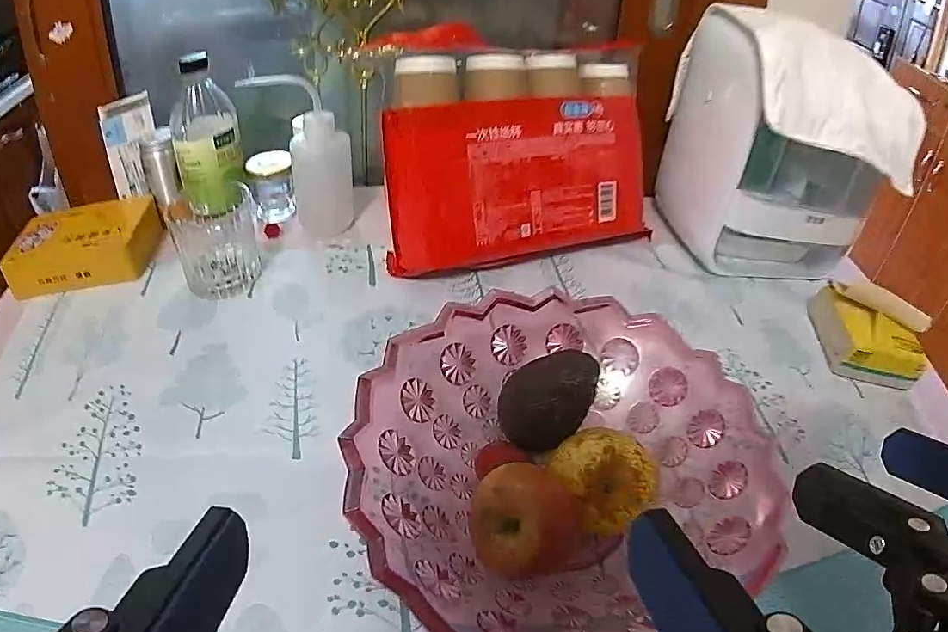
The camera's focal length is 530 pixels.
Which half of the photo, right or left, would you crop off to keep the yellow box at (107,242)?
Right
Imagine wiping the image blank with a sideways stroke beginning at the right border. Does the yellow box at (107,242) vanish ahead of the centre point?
No
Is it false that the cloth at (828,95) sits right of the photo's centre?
No
